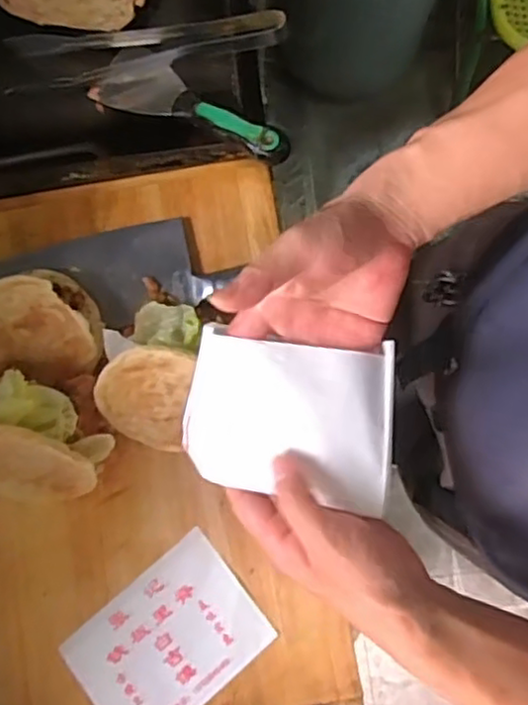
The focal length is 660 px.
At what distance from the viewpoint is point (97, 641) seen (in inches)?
22.39

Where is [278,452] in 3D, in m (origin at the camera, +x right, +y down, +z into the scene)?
(0.009, 0.060, 0.431)

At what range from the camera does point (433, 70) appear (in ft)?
4.263

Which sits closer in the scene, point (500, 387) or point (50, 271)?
point (500, 387)

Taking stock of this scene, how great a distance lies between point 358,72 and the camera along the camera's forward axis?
1.166 m

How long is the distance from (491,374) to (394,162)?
143 mm

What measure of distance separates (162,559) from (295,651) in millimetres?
128

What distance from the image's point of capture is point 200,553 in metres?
0.577

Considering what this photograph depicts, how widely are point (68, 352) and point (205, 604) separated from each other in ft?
0.772

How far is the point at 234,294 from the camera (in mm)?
368

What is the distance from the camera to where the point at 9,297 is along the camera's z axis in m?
0.583

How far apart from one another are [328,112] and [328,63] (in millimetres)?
152

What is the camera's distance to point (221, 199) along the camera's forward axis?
60.5 cm

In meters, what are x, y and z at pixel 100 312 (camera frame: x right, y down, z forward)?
(-0.145, -0.038, 0.588)

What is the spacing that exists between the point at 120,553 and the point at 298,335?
270 mm

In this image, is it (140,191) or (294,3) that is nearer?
(140,191)

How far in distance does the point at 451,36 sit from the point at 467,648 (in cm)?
122.3

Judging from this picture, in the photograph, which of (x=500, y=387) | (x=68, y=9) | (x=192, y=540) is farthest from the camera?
(x=68, y=9)

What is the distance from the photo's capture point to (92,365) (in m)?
0.573

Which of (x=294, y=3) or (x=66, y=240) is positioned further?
(x=294, y=3)

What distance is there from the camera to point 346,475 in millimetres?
423

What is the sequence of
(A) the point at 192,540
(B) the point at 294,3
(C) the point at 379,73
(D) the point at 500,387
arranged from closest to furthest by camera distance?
1. (D) the point at 500,387
2. (A) the point at 192,540
3. (B) the point at 294,3
4. (C) the point at 379,73

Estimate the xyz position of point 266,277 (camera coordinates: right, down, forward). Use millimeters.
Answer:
(1, -43, 371)
